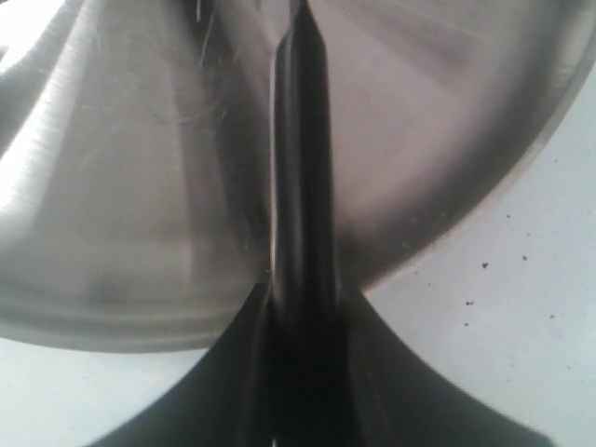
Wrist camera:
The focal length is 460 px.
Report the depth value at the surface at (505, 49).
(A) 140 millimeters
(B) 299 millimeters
A
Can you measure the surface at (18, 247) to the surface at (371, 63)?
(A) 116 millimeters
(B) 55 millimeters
A
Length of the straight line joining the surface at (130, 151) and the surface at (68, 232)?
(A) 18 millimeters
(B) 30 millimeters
B
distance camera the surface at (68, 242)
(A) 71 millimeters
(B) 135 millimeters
B
